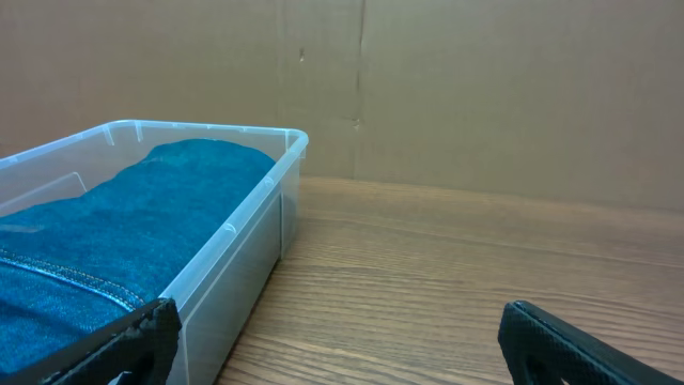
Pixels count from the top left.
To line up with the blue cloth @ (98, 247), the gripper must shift left.
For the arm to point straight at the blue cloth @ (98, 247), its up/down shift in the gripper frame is 59mm down.
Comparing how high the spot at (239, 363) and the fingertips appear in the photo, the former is lower.
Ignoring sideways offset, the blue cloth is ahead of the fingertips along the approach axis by 122mm.
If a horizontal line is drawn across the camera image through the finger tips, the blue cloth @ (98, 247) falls above it.
